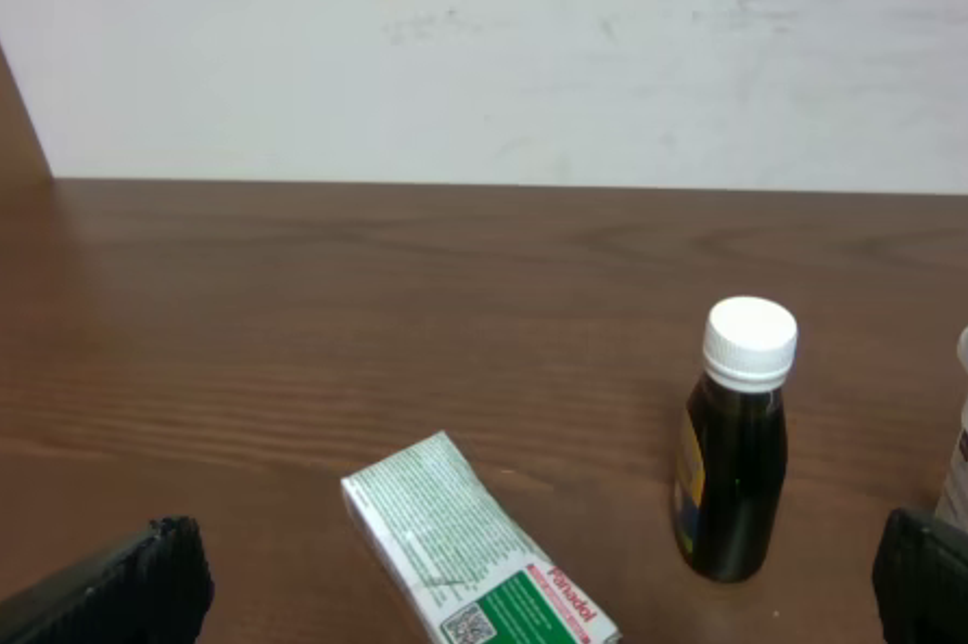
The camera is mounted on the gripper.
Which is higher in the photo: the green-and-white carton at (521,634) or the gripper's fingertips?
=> the gripper's fingertips
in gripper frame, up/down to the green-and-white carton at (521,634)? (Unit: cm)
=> 12.6 down
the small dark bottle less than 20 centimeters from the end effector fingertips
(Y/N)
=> Y
